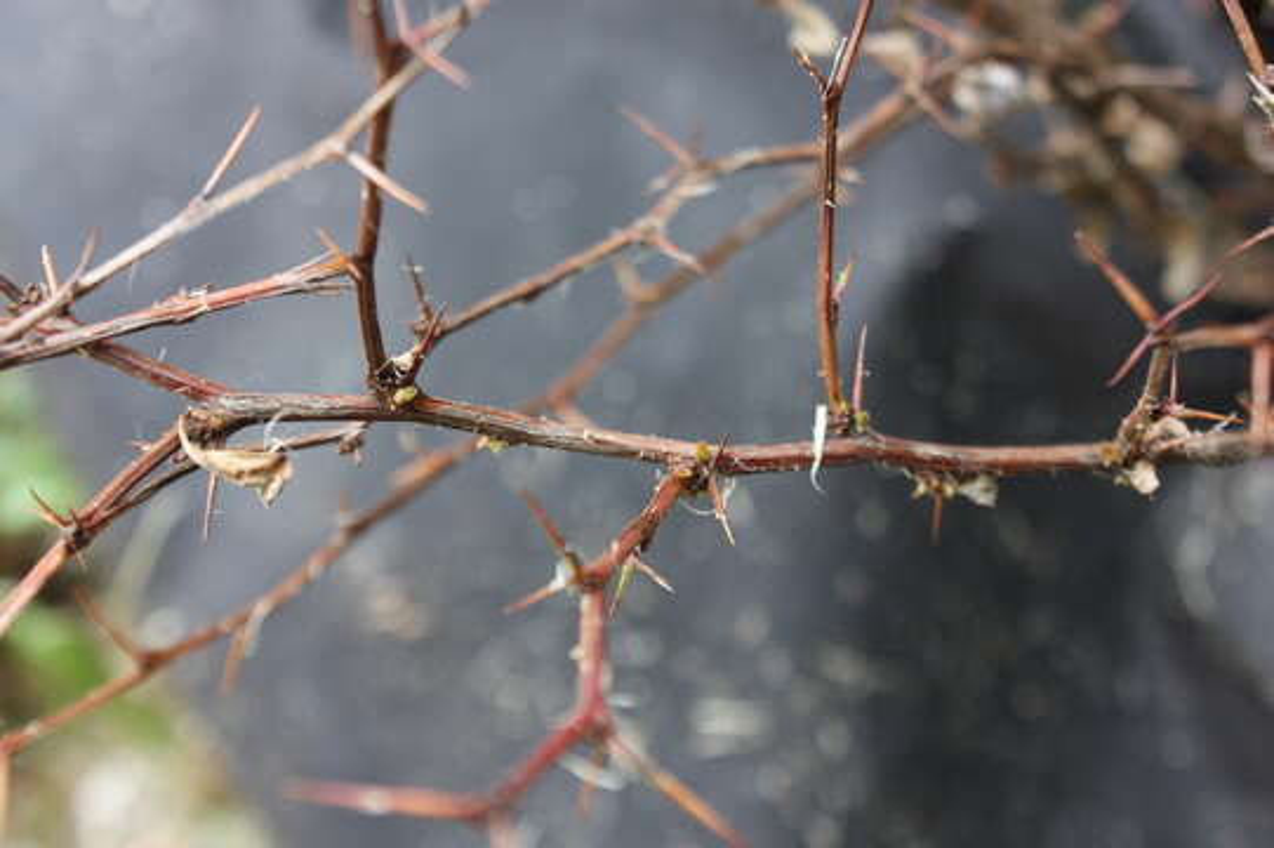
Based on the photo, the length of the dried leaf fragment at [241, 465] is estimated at 0.6 inches.
